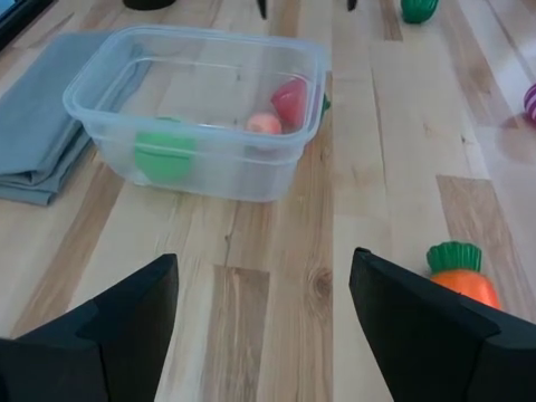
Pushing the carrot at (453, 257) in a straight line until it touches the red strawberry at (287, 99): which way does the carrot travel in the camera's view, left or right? left
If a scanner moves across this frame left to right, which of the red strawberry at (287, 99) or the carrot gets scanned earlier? the red strawberry
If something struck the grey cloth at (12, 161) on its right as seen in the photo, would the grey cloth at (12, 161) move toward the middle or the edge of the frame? the edge
